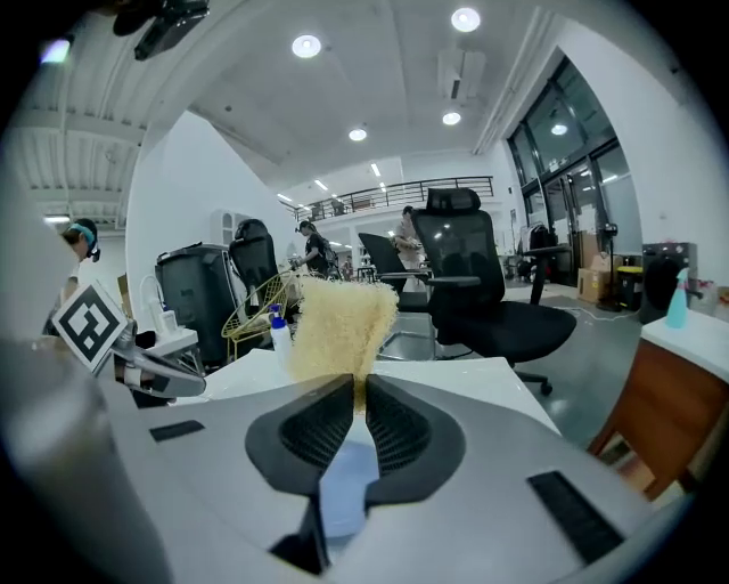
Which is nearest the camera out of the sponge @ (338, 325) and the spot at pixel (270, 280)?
The sponge @ (338, 325).
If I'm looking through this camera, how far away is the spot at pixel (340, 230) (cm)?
598.2 cm.
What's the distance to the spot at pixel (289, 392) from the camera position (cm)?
7.2 cm.
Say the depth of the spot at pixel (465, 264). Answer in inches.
31.9 in.
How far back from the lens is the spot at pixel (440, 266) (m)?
0.806 m.
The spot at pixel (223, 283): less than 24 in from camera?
No.
